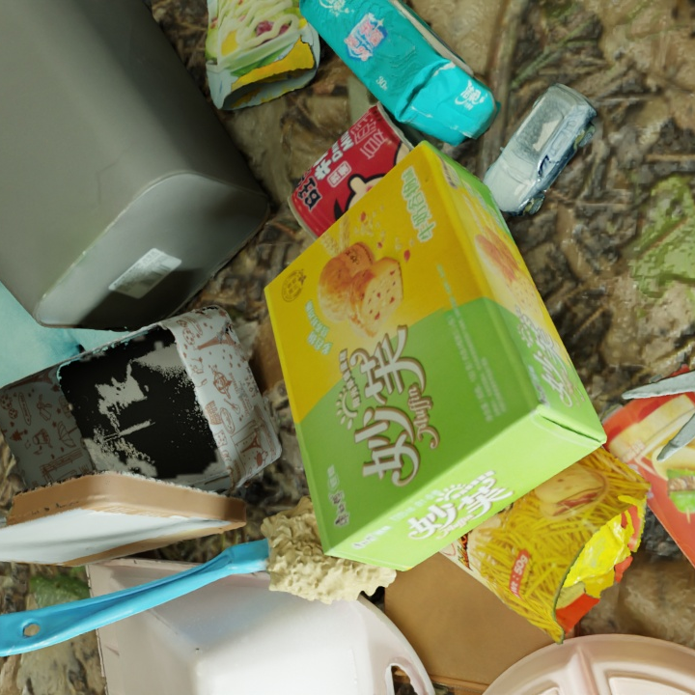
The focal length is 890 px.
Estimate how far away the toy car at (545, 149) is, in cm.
57.6
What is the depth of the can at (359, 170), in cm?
60.6
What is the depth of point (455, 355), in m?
0.496
